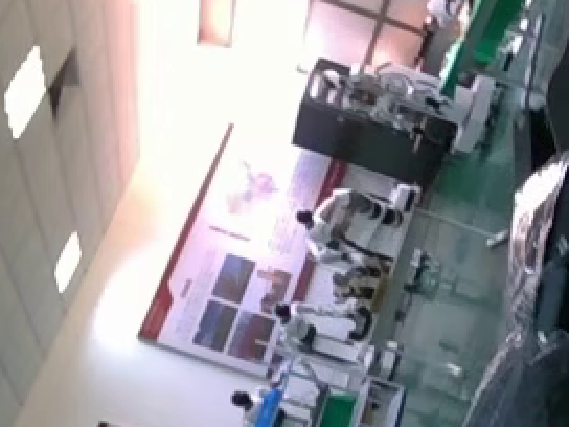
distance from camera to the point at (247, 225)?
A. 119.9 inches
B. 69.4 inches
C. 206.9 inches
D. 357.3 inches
D
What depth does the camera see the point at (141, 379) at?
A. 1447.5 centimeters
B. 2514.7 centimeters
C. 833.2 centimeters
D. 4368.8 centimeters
C
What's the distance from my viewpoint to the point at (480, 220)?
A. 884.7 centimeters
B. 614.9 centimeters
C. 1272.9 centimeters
B
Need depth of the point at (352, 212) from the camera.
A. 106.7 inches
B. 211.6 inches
B
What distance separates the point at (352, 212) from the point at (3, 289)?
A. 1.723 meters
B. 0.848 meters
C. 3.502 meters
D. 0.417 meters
C
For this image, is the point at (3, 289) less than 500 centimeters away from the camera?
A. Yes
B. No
B
